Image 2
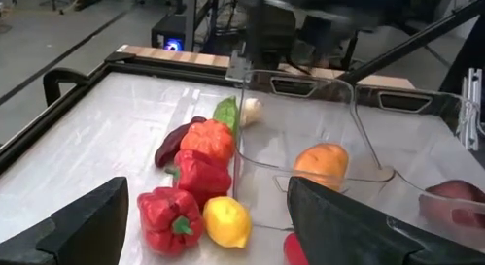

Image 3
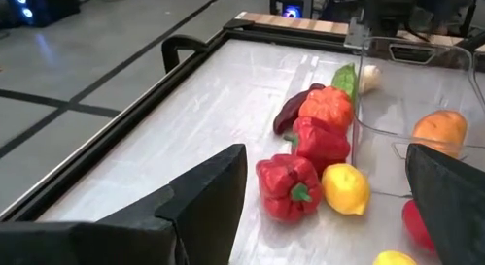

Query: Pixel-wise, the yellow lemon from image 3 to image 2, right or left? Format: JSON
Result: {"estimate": "left"}
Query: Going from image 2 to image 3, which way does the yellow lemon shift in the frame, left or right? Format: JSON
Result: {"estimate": "right"}
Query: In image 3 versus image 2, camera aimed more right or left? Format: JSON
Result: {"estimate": "left"}
